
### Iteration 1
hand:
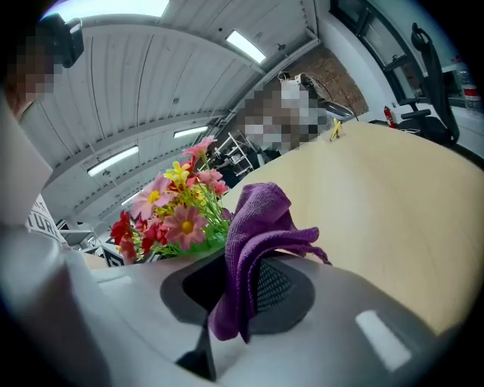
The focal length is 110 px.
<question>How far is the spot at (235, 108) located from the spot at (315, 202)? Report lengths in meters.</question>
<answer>About 4.20 meters apart.</answer>
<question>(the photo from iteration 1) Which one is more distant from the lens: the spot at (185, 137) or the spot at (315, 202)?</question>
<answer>My answer is the spot at (185, 137).</answer>

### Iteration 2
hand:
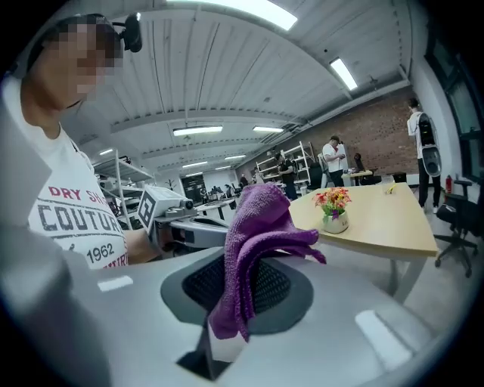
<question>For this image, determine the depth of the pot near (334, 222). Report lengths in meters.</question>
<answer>The camera is 0.43 meters from the pot near (334, 222).</answer>
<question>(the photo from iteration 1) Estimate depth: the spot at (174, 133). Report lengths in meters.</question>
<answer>The depth is 2.64 meters.</answer>
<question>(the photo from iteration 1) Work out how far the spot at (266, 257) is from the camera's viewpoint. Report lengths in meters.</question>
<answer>Maybe 0.08 meters.</answer>
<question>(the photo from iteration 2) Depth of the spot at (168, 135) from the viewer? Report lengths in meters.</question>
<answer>Approximately 2.83 meters.</answer>
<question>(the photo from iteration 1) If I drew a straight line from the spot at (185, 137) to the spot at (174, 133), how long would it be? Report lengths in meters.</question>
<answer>Estimated: 1.34 meters.</answer>
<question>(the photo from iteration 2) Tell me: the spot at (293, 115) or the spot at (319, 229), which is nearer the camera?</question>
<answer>I'd say the spot at (319, 229).</answer>
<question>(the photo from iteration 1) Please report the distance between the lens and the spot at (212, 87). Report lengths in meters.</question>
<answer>Maybe 2.27 meters.</answer>
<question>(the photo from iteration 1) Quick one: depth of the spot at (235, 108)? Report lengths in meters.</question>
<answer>It's roughly 3.35 meters from the lens.</answer>
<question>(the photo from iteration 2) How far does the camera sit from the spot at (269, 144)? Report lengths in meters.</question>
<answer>Depth: 5.16 meters.</answer>
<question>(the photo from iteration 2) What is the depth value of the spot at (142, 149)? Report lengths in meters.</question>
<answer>It's about 2.94 meters away.</answer>
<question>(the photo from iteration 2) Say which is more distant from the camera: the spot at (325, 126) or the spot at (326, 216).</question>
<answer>The spot at (325, 126), it's more distant.</answer>
